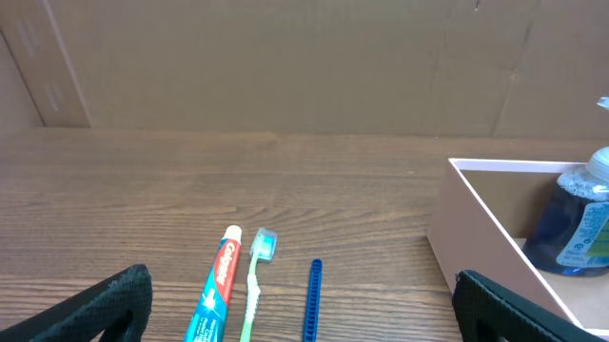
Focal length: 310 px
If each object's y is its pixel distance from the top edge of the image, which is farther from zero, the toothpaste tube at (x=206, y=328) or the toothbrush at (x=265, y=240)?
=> the toothpaste tube
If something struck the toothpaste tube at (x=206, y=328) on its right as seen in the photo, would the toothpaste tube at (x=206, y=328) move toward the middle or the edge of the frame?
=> the edge
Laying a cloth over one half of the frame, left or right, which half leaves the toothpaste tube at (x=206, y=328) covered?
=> left
